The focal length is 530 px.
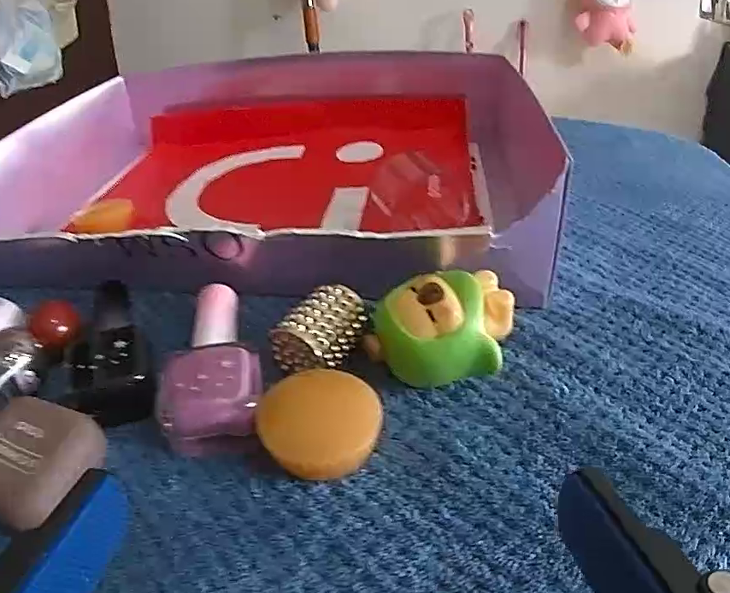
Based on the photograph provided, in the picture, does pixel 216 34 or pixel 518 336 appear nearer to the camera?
pixel 518 336

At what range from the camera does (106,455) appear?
0.160 meters

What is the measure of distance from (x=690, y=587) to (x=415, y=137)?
1.154ft

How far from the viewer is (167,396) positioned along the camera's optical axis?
0.159m

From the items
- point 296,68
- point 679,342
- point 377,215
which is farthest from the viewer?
point 296,68

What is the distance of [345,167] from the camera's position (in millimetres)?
344

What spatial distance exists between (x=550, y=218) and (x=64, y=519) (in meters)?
0.182

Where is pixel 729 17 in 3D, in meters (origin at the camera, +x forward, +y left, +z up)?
(1.109, -1.086, 0.839)

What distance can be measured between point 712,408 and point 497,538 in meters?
0.102

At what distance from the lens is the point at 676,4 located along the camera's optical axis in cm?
112.9

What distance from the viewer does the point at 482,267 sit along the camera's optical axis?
0.202m

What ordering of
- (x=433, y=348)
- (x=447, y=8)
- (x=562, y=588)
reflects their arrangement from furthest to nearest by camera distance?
(x=447, y=8), (x=433, y=348), (x=562, y=588)

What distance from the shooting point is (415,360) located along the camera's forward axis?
169mm

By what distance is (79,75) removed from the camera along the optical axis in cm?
123.2

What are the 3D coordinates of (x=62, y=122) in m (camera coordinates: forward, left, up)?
(0.321, 0.218, 0.130)

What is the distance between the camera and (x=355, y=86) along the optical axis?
37.5 centimetres

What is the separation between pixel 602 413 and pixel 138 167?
36.6 cm

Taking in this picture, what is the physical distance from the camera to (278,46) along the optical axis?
4.478 ft

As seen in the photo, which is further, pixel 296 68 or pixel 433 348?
pixel 296 68

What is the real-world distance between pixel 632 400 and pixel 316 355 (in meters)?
0.115

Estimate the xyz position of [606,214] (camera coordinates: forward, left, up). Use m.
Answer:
(0.288, -0.144, 0.050)

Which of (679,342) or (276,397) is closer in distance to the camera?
(276,397)

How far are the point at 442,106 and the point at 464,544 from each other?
320mm
